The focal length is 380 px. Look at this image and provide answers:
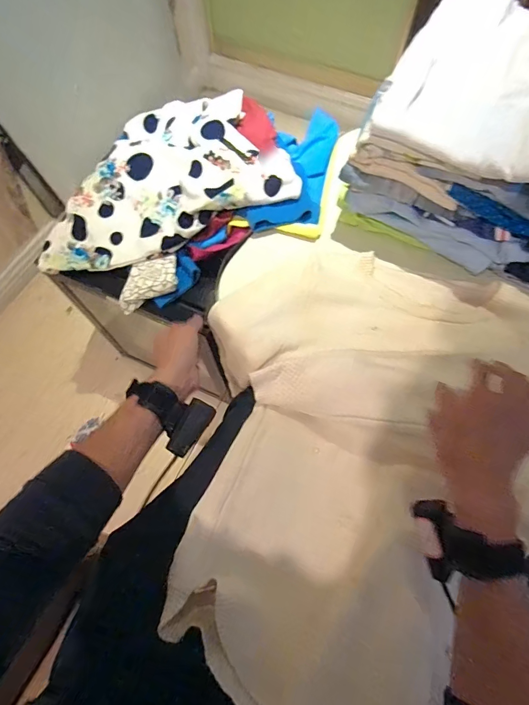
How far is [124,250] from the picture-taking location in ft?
2.36

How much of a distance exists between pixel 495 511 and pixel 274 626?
0.895 ft

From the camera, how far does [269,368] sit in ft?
1.69

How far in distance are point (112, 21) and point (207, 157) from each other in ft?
3.44

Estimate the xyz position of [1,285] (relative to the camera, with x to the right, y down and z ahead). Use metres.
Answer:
(-0.862, -0.221, 1.247)

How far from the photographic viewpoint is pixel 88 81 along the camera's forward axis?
50.97 inches

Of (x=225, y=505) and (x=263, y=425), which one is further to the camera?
(x=263, y=425)

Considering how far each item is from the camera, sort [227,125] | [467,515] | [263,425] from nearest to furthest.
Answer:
[467,515] → [263,425] → [227,125]

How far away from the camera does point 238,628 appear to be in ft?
1.37

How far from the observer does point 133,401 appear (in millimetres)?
451

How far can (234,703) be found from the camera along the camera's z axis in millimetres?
370

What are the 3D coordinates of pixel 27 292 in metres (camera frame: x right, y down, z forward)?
(-0.795, -0.202, 1.277)

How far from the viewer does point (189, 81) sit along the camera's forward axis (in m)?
1.64

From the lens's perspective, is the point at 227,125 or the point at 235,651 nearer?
the point at 235,651

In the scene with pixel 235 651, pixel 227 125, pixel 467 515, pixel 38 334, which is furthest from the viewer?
pixel 38 334

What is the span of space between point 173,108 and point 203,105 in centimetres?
7.1

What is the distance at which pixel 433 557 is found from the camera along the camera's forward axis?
1.220ft

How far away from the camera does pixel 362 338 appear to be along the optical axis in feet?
1.72

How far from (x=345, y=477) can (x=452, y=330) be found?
25.3 cm

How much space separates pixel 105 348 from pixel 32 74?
32.24 inches

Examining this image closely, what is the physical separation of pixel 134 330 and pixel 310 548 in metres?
0.92

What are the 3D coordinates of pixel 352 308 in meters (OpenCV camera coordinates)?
(0.125, -0.063, 0.543)

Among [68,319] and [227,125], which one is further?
[68,319]
